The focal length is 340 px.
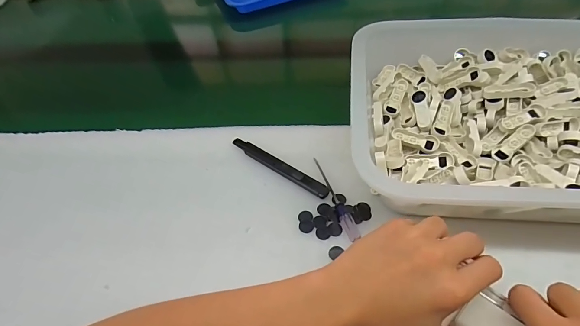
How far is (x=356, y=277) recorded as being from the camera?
0.229 m

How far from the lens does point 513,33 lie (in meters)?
0.470

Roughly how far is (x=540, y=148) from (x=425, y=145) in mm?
113

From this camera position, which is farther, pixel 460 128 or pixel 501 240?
pixel 460 128

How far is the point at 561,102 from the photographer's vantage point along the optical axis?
1.166 ft

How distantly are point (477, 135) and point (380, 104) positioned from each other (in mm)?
109

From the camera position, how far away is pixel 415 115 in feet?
1.234

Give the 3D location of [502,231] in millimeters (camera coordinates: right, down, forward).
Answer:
(216, 70, 334)

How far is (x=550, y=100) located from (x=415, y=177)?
0.607 ft

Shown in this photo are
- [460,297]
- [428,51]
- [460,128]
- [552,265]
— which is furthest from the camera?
[428,51]

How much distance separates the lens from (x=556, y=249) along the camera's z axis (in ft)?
1.023

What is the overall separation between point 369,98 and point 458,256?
22.8 centimetres

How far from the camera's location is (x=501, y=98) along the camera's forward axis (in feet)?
1.221

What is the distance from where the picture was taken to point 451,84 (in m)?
0.403

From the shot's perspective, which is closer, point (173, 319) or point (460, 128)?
point (173, 319)

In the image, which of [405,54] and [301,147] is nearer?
[301,147]

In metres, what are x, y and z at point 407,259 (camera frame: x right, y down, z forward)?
(0.079, 0.065, 0.224)

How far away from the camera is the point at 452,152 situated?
354 millimetres

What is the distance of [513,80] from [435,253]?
277 millimetres

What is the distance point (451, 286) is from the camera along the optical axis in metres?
0.208

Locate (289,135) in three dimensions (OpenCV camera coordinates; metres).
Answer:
(0.000, -0.034, 0.427)

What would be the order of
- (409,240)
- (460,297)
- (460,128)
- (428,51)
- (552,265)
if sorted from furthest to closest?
(428,51) > (460,128) > (552,265) > (409,240) > (460,297)

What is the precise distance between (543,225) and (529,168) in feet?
0.204
